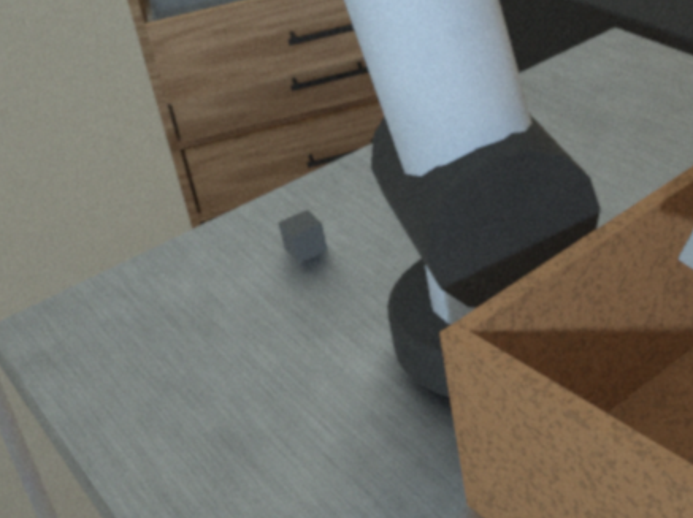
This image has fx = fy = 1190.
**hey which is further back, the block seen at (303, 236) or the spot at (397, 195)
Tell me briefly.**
That would be the block seen at (303, 236).

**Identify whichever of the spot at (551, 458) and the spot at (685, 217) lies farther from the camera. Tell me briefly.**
I think the spot at (685, 217).

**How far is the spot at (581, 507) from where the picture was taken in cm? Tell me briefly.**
Maybe 55.3 cm.

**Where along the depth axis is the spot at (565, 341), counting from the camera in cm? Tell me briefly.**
Roughly 63.2 cm.

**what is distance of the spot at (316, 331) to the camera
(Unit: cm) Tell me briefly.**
Roughly 79.4 cm from the viewpoint.

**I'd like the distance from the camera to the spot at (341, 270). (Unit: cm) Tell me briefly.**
Close to 84.8 cm.

